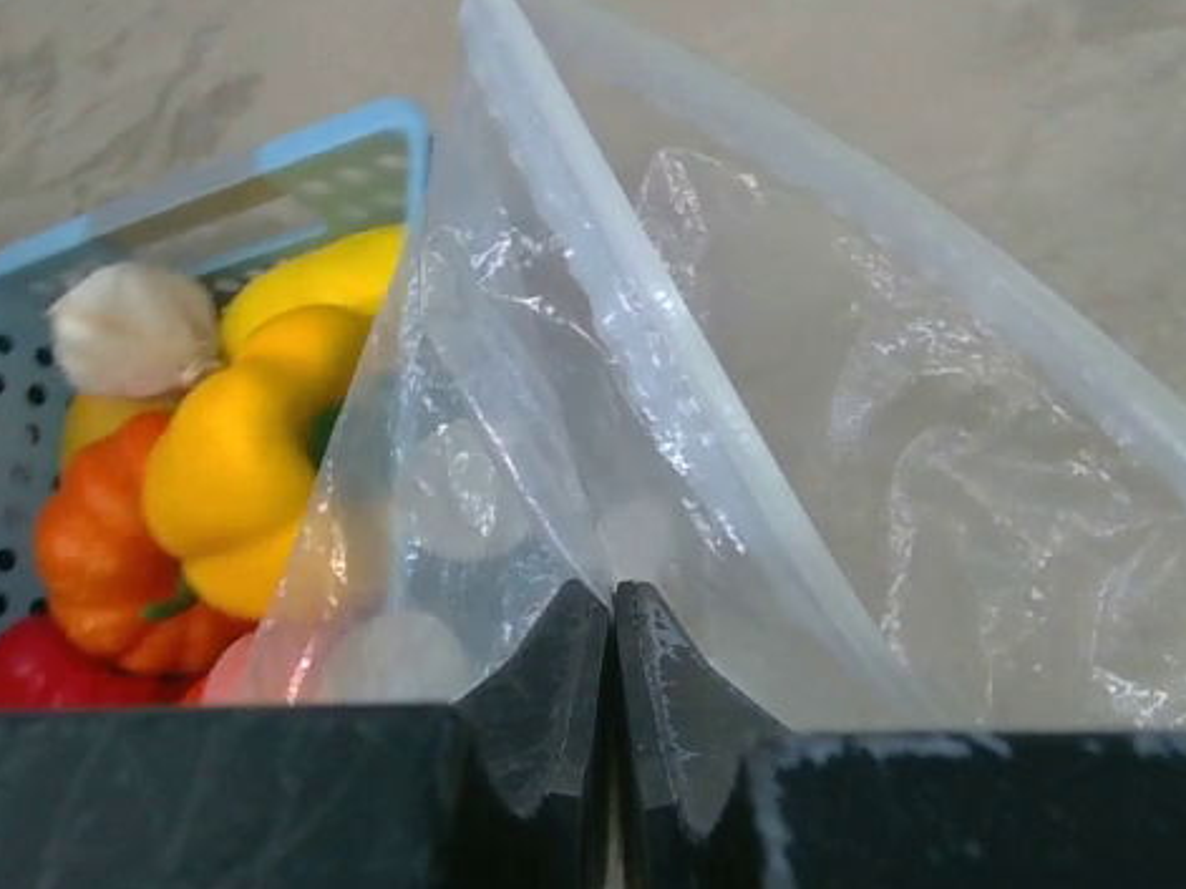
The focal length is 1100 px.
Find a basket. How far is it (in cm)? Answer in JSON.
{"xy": [331, 182], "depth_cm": 32.2}
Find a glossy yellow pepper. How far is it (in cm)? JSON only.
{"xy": [235, 464], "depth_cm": 25.3}
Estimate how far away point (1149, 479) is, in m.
0.240
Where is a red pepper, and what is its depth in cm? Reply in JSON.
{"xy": [33, 673], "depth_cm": 32.5}
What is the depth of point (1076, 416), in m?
0.249
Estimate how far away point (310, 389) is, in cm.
26.2
